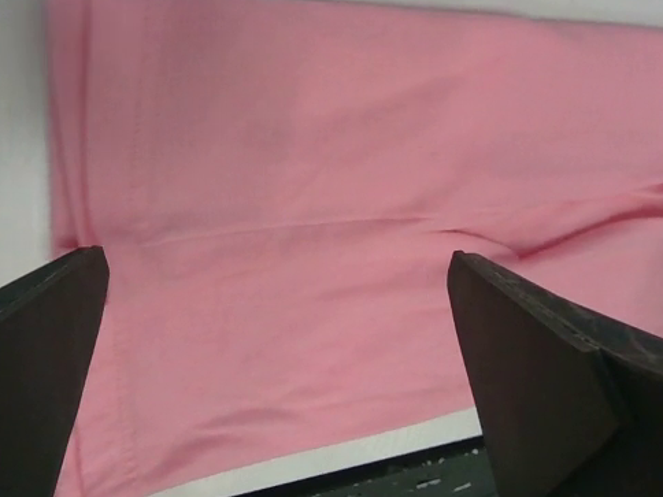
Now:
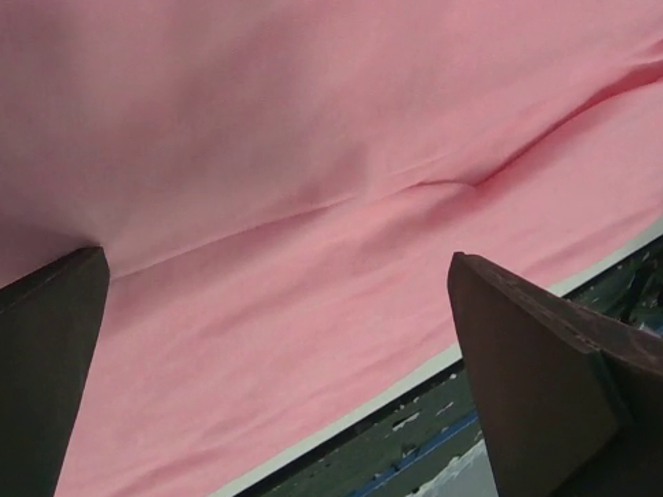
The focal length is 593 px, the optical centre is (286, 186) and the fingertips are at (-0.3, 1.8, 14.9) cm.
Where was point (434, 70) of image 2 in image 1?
[505, 150]
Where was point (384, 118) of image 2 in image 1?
[469, 170]
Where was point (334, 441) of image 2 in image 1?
[372, 469]
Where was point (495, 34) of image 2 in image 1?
[547, 138]
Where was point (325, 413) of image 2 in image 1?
[378, 421]
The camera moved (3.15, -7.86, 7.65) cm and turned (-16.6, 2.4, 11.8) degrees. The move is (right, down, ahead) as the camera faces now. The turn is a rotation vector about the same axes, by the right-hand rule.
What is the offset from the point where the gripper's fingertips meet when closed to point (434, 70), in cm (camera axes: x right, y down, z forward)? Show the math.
Same point in image 1: (505, 150)
Lens distortion: small
With the camera's turn undone = (505, 150) rotated by (16.6, -2.4, -11.8) degrees = (461, -73)
Shift in y = -73 - 70 = -143 px
Pixels from centre = -73 - 186 = -259 px
Depth = (focal length * move down - pixels from centre * move ahead) / shift = (593 * (-7.86) - (-259) * 7.65) / (-143) = (-4660.98 - (-1981.35)) / (-143) = -2679.63 / (-143) = 18.7 cm
Right of the camera = (x - centre x) * depth / focal length = (434 - 286) * 18.7 / 593 = 4.7 cm
Down from the camera = (y - centre y) * depth / focal length = (70 - 186) * 18.7 / 593 = -3.7 cm
From the fingertips = (right, down, depth) - fingertips = (4.7, -3.7, 18.7) - (-0.3, 1.8, 14.9) = (5.0, -5.5, 3.8) cm
If I closed now, would that point be between the fingertips? no
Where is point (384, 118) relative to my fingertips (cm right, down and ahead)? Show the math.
Same point in image 1: (469, 170)
Lens distortion: small
With the camera's turn undone = (469, 170) rotated by (16.6, -2.4, -11.8) degrees = (427, -43)
Shift in y = -43 - 118 = -161 px
Pixels from centre = -43 - 186 = -229 px
Depth = (focal length * move down - pixels from centre * move ahead) / shift = (593 * (-7.86) - (-229) * 7.65) / (-161) = (-4660.98 - (-1751.85)) / (-161) = -2909.13 / (-161) = 18.1 cm
Right of the camera = (x - centre x) * depth / focal length = (384 - 286) * 18.1 / 593 = 3.0 cm
Down from the camera = (y - centre y) * depth / focal length = (118 - 186) * 18.1 / 593 = -2.1 cm
From the fingertips = (right, down, depth) - fingertips = (3.0, -2.1, 18.1) - (-0.3, 1.8, 14.9) = (3.3, -3.9, 3.2) cm
If I closed now, would that point be between the fingertips? no
